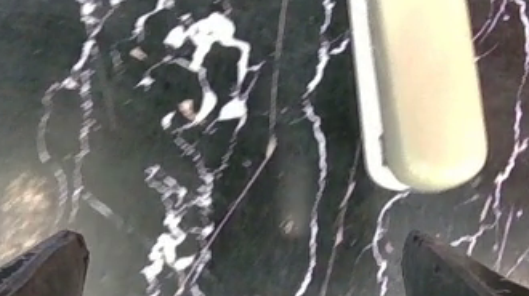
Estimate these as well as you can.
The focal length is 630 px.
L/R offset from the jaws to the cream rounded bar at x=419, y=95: Right 5.1 cm.
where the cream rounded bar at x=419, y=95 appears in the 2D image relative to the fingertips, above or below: Above.
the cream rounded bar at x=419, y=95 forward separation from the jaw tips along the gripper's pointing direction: 5.5 cm.
